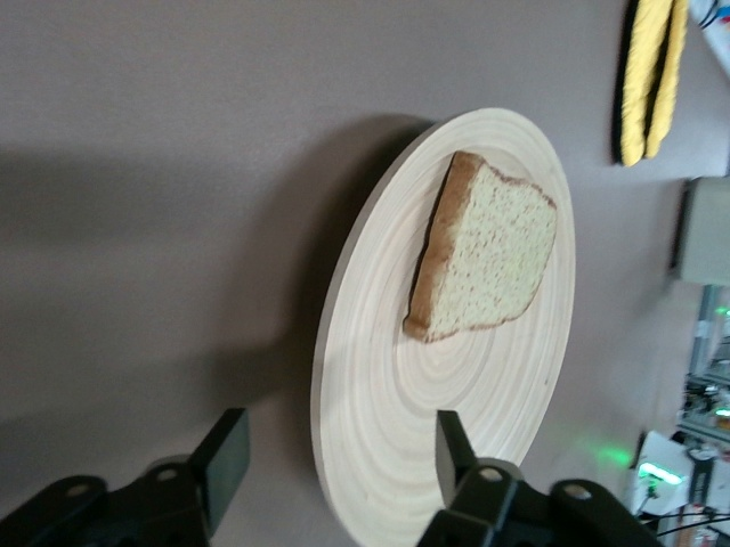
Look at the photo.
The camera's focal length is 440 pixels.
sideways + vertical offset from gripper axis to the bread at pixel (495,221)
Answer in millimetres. 94 mm right / 88 mm up
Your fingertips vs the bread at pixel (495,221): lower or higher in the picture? lower
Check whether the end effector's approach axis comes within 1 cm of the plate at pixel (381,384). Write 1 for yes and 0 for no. 0
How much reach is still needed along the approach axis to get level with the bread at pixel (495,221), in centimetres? roughly 14 cm
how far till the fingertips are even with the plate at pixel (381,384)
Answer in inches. roughly 4 in
